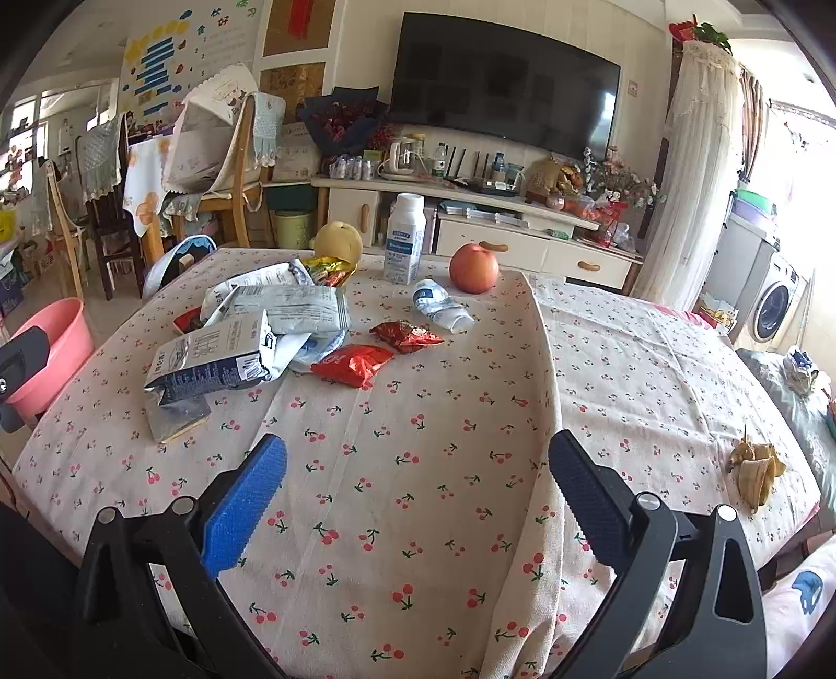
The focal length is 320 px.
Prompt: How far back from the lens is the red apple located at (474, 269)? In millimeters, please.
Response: 465 mm

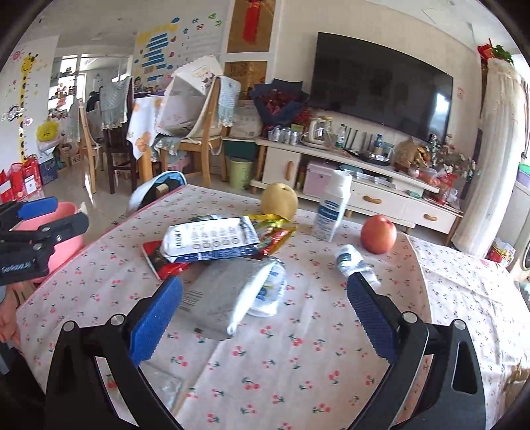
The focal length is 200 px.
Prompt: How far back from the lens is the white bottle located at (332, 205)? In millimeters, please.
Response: 356 mm

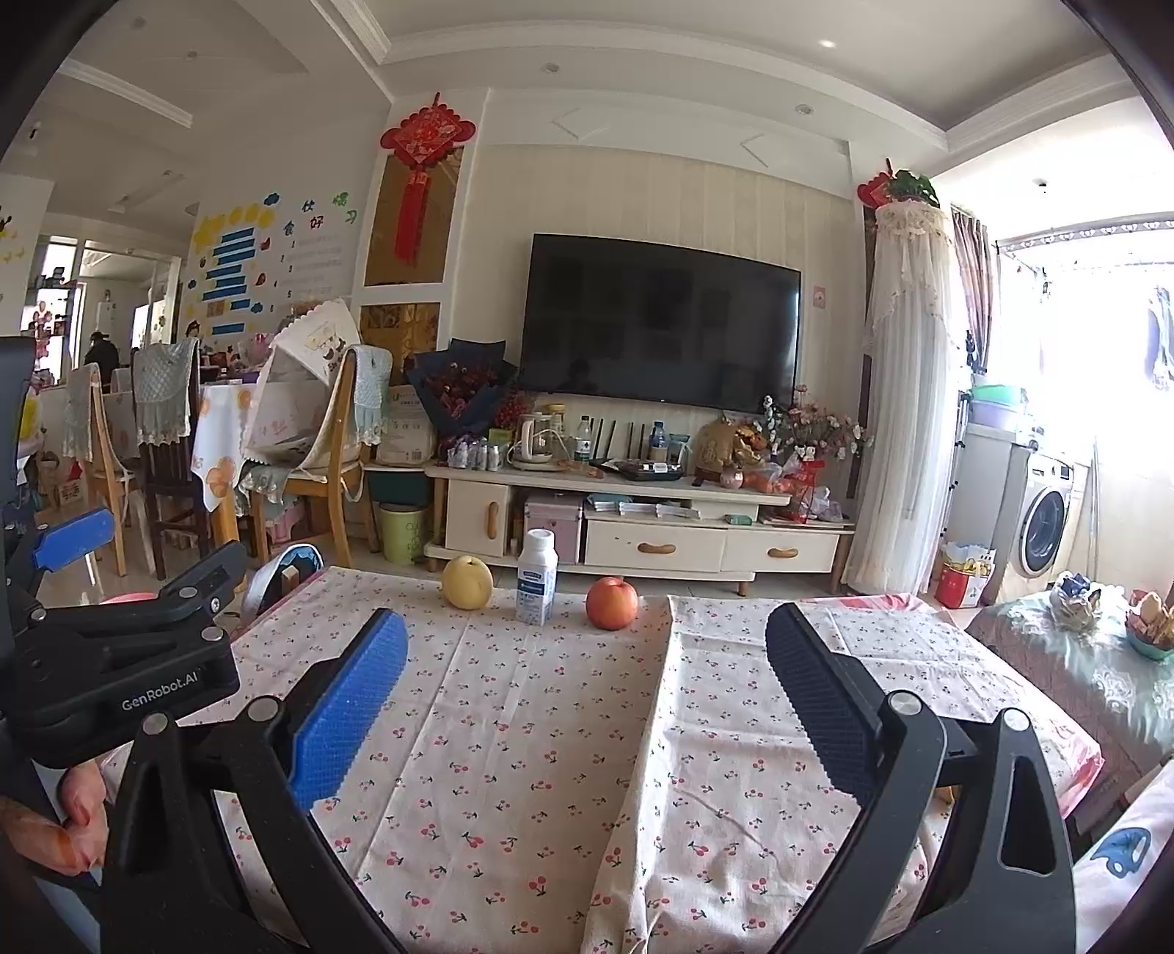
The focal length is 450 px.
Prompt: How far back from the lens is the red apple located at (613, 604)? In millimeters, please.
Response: 627 mm

